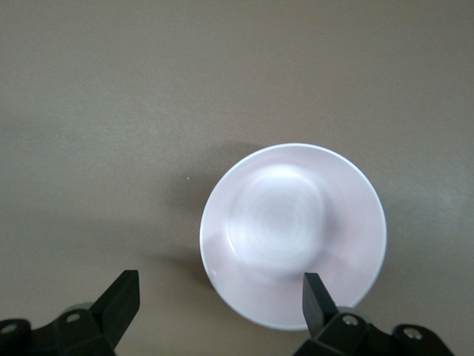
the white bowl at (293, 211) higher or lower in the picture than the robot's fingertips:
higher
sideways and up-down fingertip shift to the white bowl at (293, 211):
2.1 inches to the right, 1.3 inches up
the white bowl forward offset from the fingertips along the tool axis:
2.5 inches
